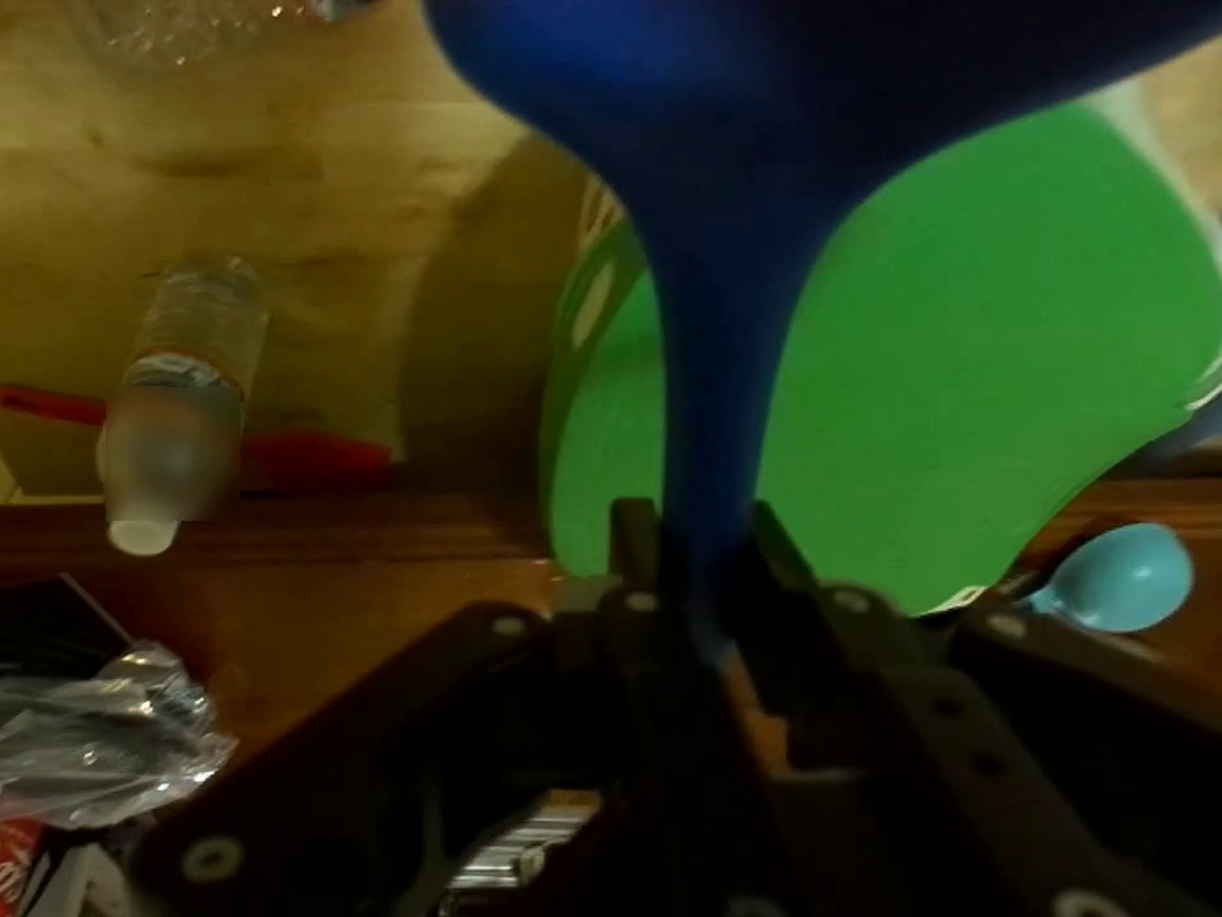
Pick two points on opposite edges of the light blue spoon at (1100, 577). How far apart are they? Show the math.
Real size: about 5.9 cm
Opposite edges: (1081, 545), (1133, 632)
Apparent size = sqrt((1133 - 1081)^2 + (632 - 545)^2) = 101 px
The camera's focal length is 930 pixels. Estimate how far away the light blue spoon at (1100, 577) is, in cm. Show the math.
Depth = focal length * real size / apparent size = 930 * 5.9 / 101 = 54.3 cm
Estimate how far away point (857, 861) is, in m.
0.09
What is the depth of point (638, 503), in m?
0.16
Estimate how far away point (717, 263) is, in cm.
12.0
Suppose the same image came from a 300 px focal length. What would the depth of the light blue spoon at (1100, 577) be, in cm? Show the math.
Depth = focal length * real size / apparent size = 300 * 5.9 / 101 = 17.5 cm
